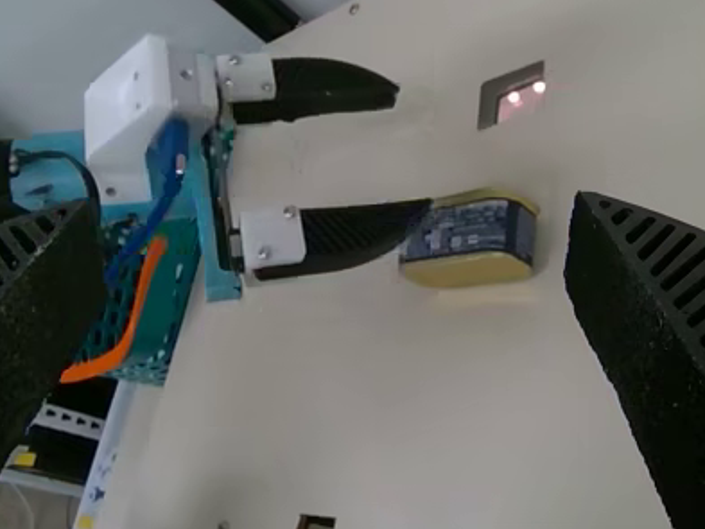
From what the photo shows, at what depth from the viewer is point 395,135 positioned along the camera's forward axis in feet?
2.158

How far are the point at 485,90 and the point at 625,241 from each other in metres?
0.525

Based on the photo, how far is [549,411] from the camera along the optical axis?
1.456ft

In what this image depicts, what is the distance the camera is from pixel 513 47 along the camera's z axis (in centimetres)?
59.5

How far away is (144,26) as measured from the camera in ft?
3.324

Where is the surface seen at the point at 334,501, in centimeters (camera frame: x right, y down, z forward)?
(-1.3, 17.5, 53.4)

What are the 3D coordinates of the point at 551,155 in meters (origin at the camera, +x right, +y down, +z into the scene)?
(0.150, -0.083, 0.521)

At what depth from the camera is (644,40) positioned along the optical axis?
19.74 inches

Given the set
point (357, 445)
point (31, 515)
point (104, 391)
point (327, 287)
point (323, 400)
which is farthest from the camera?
point (31, 515)

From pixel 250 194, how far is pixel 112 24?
427 millimetres

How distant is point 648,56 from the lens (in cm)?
49.5

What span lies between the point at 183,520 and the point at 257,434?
10.8cm

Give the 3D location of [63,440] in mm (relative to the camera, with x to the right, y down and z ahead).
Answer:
(-614, 372, 1538)

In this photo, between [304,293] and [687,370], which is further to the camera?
[304,293]

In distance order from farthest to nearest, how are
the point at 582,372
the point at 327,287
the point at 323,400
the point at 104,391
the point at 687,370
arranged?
the point at 104,391
the point at 327,287
the point at 323,400
the point at 582,372
the point at 687,370

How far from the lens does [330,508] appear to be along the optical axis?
53.4 centimetres

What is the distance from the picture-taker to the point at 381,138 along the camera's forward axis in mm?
670

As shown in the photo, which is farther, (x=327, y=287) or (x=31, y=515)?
(x=31, y=515)

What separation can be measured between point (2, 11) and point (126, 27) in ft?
0.628

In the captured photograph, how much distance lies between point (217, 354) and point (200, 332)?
50 mm

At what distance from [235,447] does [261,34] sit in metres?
0.533

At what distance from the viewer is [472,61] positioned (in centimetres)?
62.4

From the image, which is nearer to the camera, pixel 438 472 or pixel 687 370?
pixel 687 370
